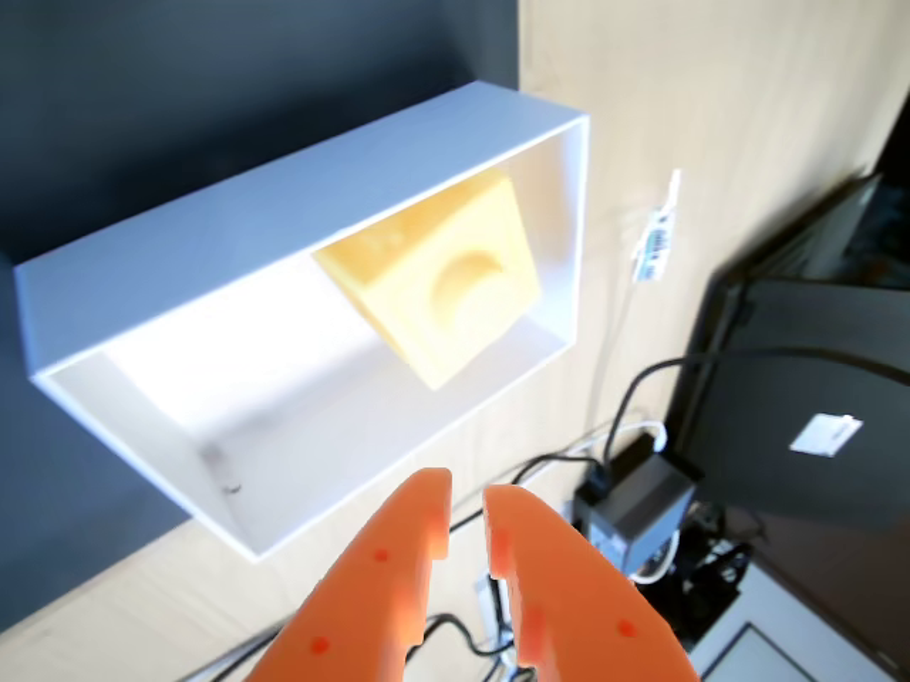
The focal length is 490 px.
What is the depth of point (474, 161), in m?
0.15
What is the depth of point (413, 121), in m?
0.17
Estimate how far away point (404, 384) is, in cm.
22.1
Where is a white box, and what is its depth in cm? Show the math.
Location: (188, 330)
Endpoints: (274, 161), (395, 460)
Size in the image = √((395 − 274)² + (460 − 161)²) = 323 px
Physical size ≈ 11.7 cm
Depth = focal length × physical size ÷ size in the image = 490 × 11.7 ÷ 323 = 17.7 cm
